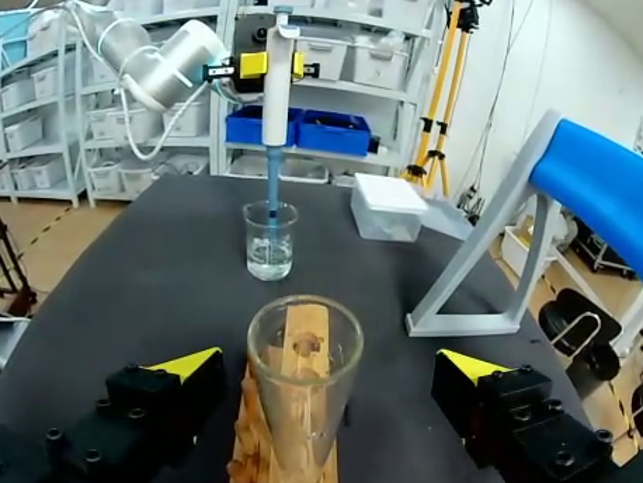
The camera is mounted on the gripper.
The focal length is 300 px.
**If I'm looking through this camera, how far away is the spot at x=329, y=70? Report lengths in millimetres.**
1414

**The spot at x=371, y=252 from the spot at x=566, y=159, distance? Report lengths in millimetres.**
317

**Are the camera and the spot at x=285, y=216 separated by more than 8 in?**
yep

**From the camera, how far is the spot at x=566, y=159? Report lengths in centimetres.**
16.9

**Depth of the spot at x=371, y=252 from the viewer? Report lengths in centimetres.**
45.2

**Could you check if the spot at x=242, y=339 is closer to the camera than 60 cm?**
yep

